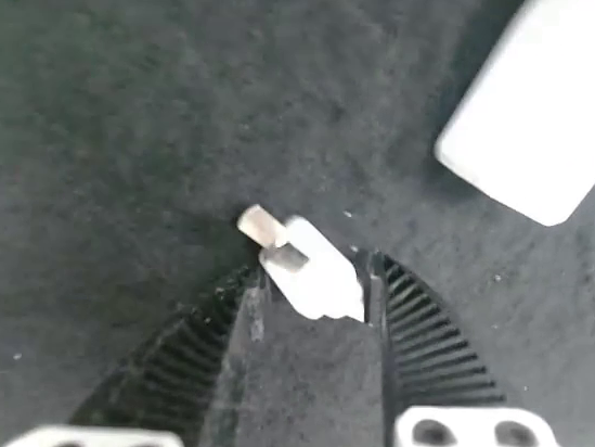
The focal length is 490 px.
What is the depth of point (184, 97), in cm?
9.0
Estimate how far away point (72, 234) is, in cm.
9.6
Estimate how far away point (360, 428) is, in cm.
17.2
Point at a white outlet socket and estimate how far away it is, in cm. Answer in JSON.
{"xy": [548, 102], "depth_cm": 10.3}
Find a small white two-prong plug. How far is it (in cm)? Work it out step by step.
Pixel: (313, 268)
Edge pixels: (280, 290), (328, 242)
Size in the image = √((328 − 280)² + (290 − 242)²) = 68 px
Actual size ≈ 1.6 cm
Depth = focal length × actual size / size in the image = 490 × 1.6 / 68 = 11.5 cm
